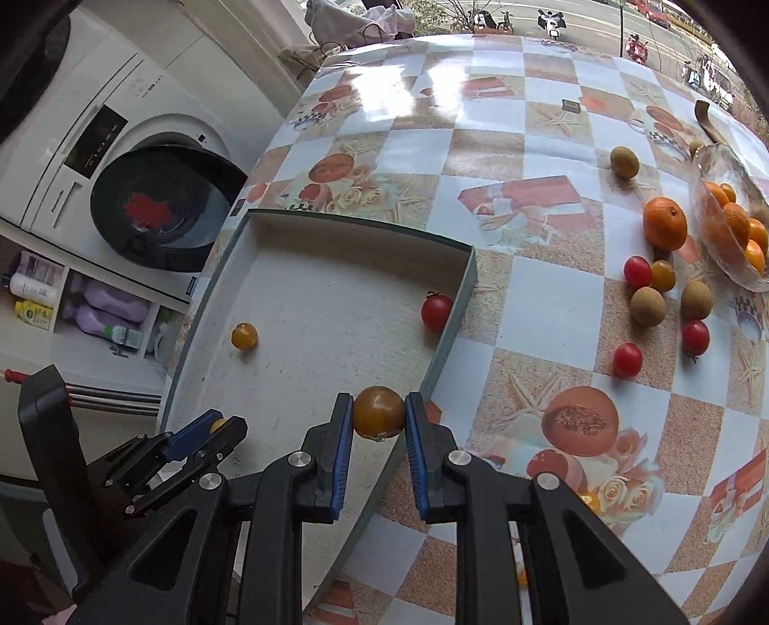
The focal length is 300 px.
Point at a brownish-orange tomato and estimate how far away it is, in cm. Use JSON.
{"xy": [379, 412], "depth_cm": 10.8}
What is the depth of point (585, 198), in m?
0.164
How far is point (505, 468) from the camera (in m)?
0.148
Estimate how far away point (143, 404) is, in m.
0.469
